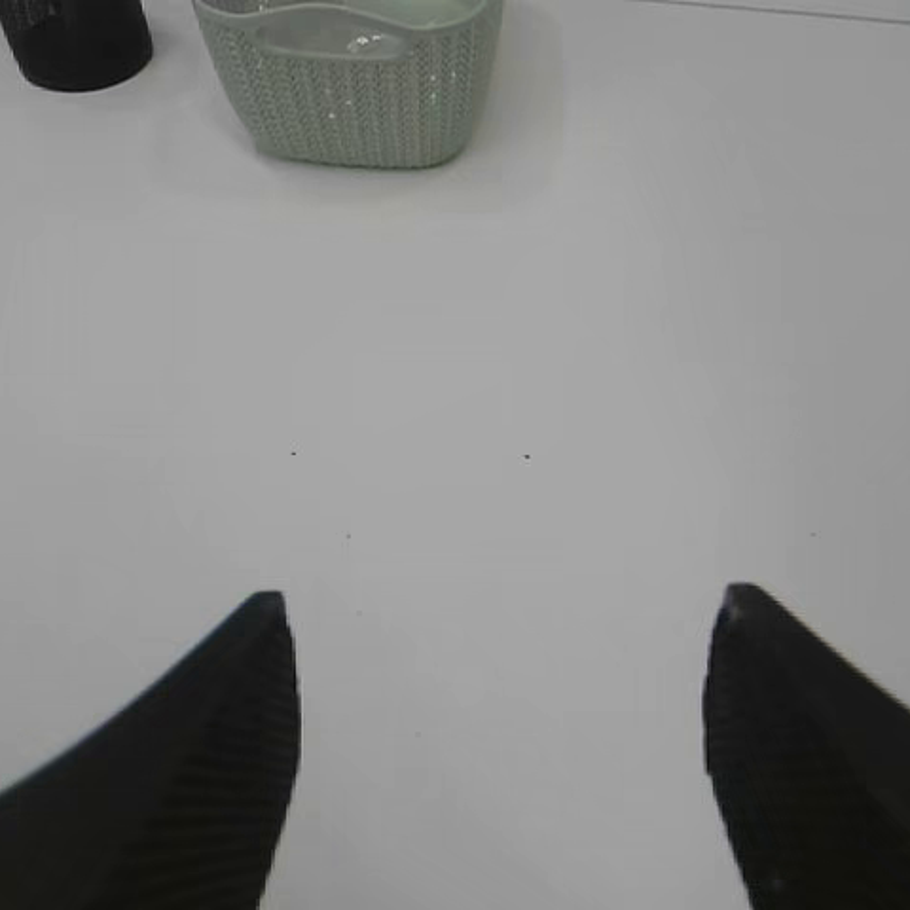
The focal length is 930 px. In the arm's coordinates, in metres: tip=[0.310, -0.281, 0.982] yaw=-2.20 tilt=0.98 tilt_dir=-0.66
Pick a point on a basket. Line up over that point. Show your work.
Basket: at (349, 86)
Where the gripper would land: (460, 848)
Error right in the picture: about -0.056 m
Error up in the picture: about 0.343 m
Picture right, in the arm's axes = (cos(yaw), sin(yaw)) = (cos(-2.20), sin(-2.20)) = (-0.589, -0.808)
Picture up, in the arm's axes = (-sin(yaw), cos(yaw)) = (0.808, -0.589)
Move = error right * picture right + error up * picture up = -0.056 * (-0.589, -0.808) + 0.343 * (0.808, -0.589) = (0.310, -0.157) m
Goal = tip + move = (0.310, -0.281) + (0.310, -0.157) = (0.620, -0.438) m
Length of the move = sqrt(0.310^2 + (-0.157)^2) = 0.347 m
Already lined up (within 0.02 m)? 0.347 >= 0.02, so no
